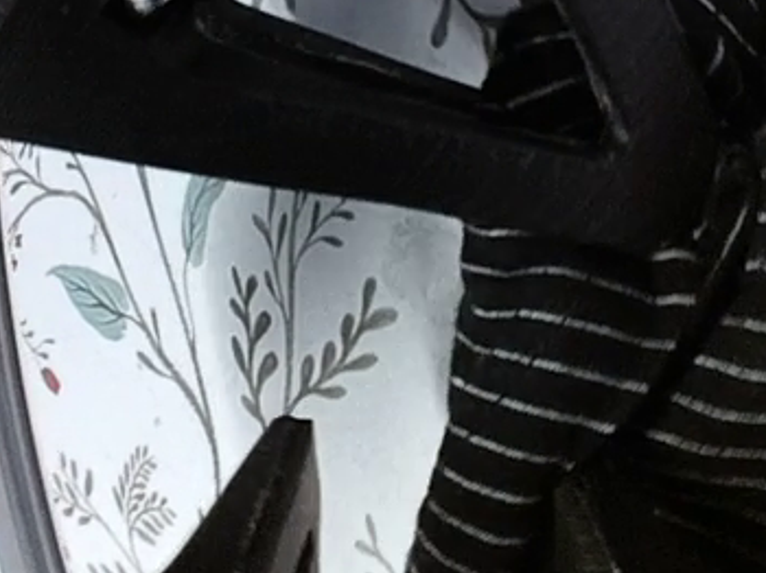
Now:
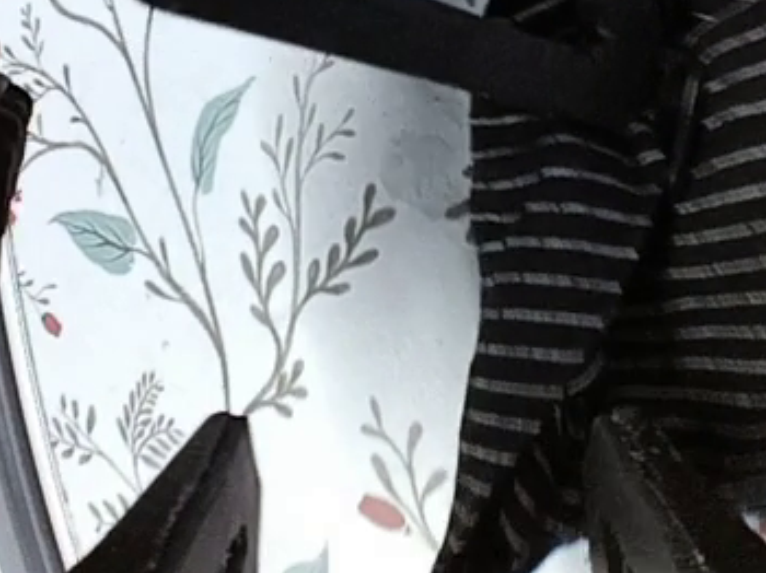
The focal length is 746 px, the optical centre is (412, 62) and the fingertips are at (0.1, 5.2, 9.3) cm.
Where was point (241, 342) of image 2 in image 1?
[232, 433]
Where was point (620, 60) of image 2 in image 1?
[639, 168]
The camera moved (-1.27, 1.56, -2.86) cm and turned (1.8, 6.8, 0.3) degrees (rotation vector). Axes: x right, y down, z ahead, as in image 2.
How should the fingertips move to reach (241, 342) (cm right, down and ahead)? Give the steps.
Same point in image 1: (232, 433)
Lens distortion: too large to triangulate
Depth by eye: about 15.2 cm
Right of the camera: about -3.7 cm
Down from the camera: about 6.1 cm
From the fingertips = (right, down, depth) - fingertips = (-3.7, 6.1, 15.2) - (0.1, 5.2, 9.3) = (-3.8, 0.9, 5.9) cm
Between the fingers? no
